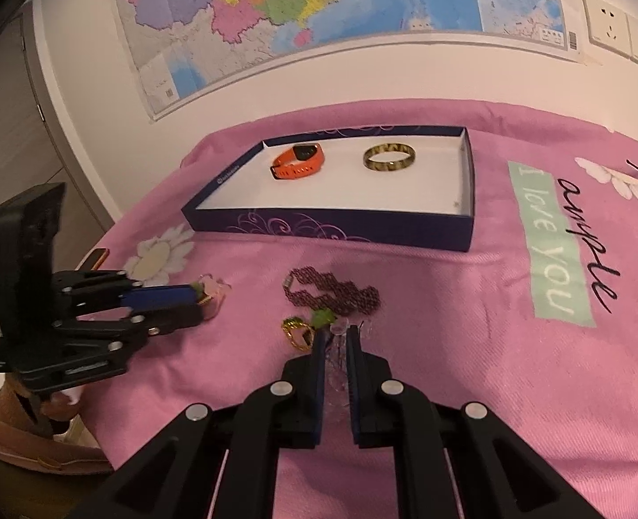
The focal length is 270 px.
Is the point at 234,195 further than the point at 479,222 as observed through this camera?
Yes

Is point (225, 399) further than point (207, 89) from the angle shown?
No

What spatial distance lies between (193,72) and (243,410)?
0.652 m

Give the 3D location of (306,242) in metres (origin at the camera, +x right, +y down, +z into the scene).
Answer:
(-0.011, -0.014, 0.227)

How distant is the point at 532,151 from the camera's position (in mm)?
237

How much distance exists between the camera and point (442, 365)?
124mm

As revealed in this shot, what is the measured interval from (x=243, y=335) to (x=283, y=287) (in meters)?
0.046

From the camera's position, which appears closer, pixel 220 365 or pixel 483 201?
pixel 220 365

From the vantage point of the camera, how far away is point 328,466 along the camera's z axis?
0.101 metres

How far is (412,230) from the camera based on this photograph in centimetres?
18.0

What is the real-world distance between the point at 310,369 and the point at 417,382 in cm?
6.8

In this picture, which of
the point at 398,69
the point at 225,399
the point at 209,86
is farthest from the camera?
the point at 209,86

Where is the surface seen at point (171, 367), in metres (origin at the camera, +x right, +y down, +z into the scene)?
(-0.111, 0.079, 0.168)

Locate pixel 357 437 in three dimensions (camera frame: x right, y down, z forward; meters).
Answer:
(0.010, 0.047, 0.061)

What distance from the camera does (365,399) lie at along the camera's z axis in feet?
0.234

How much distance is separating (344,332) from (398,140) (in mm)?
261

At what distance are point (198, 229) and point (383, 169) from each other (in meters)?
0.221

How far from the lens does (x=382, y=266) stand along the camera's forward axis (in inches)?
7.28

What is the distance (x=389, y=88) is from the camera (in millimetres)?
356

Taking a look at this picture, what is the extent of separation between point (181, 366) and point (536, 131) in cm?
49.8

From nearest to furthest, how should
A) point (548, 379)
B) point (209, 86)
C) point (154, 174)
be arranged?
point (548, 379) < point (209, 86) < point (154, 174)

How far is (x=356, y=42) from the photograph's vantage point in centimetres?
31.8

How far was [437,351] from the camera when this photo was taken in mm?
130
